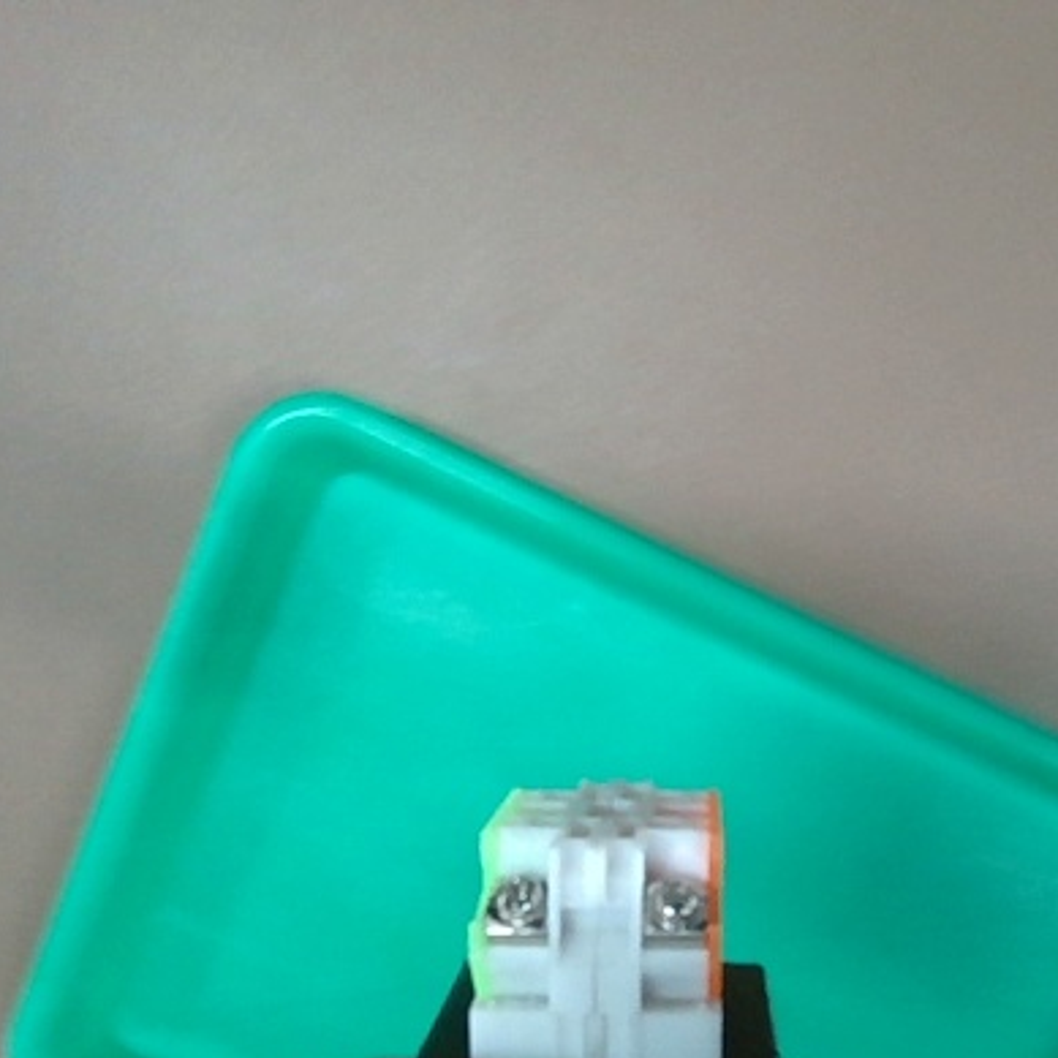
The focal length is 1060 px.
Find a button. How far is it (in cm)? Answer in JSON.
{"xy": [594, 956], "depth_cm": 12.3}
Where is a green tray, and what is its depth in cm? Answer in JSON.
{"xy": [314, 708], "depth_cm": 33.1}
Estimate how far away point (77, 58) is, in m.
0.297
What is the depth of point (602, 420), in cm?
31.3
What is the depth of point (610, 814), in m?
0.137
